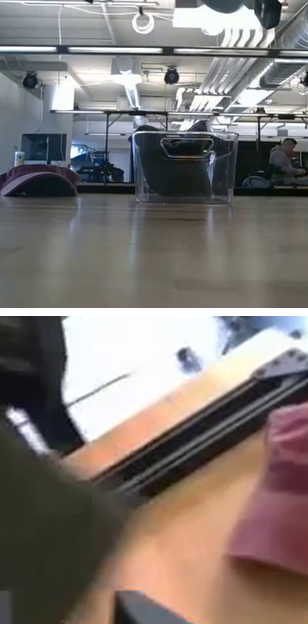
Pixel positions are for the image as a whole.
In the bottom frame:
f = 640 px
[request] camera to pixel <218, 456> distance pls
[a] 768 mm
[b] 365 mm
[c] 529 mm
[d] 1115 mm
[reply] a
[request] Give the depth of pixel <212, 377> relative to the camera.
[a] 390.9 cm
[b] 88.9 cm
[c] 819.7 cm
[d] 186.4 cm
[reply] b
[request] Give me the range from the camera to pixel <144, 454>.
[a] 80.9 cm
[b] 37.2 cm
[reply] a
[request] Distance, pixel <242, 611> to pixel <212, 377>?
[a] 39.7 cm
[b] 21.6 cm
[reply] a
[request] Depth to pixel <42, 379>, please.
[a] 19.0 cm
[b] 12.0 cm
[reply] a
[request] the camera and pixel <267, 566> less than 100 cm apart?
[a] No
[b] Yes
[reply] b
